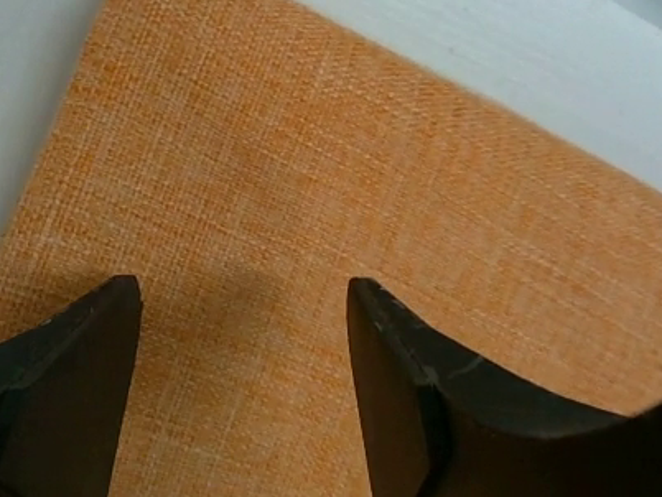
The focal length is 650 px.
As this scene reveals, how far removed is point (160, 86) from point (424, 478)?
4.63 inches

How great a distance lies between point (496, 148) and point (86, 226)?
0.12 meters

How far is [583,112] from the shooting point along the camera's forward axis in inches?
9.42

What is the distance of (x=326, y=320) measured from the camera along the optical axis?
18.1 cm

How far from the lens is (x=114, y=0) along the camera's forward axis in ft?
0.51

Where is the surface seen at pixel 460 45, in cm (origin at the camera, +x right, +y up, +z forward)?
(4.3, 6.9, 21.8)

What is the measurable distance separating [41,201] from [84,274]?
0.02 metres

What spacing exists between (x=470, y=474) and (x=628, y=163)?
0.21 metres

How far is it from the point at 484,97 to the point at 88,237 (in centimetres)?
13.9

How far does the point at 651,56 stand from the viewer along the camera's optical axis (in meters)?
0.26

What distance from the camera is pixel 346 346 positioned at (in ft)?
0.60

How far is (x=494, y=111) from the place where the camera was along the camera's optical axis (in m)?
0.20

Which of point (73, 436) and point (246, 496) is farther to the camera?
point (246, 496)

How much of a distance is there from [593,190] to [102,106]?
0.16 m

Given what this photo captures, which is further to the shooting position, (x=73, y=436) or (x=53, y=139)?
(x=53, y=139)

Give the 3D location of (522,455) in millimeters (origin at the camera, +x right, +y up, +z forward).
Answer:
(15, -16, 52)

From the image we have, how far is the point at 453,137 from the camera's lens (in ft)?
0.64

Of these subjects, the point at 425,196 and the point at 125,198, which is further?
the point at 425,196

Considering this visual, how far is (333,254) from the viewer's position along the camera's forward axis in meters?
0.18

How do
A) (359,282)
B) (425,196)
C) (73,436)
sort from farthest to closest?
(425,196), (359,282), (73,436)

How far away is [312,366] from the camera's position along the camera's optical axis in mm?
180

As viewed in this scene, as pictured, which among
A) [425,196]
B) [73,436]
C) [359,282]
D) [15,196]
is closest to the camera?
[73,436]

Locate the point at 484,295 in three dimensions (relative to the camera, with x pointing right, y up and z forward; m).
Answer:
(0.047, -0.014, 0.203)
